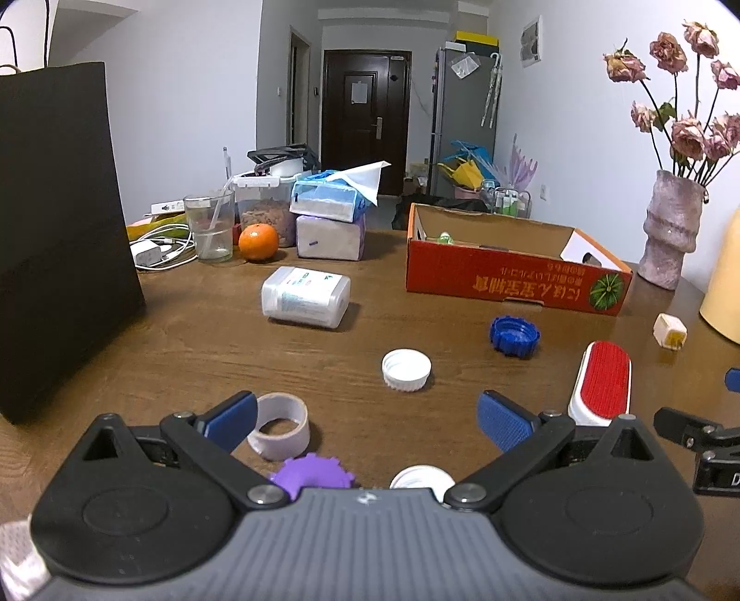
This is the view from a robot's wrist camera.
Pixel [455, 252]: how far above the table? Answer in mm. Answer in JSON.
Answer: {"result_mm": 61}
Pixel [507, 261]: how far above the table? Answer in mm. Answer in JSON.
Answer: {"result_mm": 59}
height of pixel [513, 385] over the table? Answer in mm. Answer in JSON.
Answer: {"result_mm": 0}
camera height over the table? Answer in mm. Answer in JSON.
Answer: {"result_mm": 201}
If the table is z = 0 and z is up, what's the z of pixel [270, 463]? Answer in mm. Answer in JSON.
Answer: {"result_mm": 0}
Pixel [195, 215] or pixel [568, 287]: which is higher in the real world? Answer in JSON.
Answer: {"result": "pixel [195, 215]"}
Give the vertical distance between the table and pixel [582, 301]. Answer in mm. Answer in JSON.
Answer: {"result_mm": 17}
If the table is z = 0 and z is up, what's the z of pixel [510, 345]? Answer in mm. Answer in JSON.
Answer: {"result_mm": 16}
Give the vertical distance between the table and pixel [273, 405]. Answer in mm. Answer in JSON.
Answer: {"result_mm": 19}
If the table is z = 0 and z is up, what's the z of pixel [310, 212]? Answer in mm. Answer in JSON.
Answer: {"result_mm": 73}
